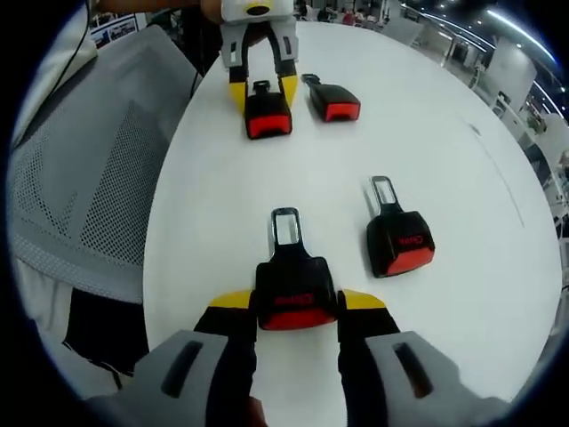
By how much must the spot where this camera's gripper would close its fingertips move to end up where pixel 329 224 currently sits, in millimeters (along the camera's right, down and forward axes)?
(32, -52, 41)

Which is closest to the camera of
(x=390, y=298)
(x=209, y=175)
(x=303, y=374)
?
(x=303, y=374)

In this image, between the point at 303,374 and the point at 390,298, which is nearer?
the point at 303,374

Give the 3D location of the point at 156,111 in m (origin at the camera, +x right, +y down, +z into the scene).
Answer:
(-0.215, -0.165, 0.215)

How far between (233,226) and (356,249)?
11.0 centimetres

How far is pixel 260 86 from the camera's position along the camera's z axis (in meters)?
0.251

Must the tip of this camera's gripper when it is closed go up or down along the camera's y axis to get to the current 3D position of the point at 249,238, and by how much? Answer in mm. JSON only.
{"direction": "up", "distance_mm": 40}

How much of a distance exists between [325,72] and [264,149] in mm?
257

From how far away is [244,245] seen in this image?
0.510 ft

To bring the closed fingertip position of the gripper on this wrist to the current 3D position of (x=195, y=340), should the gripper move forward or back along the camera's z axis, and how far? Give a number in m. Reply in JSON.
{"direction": "back", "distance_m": 0.071}

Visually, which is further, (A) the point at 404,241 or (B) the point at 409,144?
(B) the point at 409,144

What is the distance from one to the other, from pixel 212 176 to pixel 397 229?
18.5 cm

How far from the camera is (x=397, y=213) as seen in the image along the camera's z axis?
14.0 centimetres

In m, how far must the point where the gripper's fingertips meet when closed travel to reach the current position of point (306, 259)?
0.031

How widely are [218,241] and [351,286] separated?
0.392 feet

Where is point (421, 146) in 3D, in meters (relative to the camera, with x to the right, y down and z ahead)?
(0.198, -0.100, 0.218)

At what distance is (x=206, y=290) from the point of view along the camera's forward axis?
135 mm

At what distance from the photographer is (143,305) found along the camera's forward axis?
0.403 feet

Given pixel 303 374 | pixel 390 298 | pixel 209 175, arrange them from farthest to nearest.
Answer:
pixel 209 175, pixel 390 298, pixel 303 374

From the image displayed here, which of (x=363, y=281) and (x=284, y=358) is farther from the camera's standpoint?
(x=363, y=281)

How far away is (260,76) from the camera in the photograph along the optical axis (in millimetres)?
296

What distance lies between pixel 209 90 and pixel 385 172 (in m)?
0.346

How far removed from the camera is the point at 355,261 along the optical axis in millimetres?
150

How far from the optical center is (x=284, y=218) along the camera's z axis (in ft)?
0.518

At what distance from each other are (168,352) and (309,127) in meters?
0.259

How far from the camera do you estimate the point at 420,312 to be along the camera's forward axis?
12.5cm

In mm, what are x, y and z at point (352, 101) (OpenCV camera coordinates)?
(78, -137, 193)
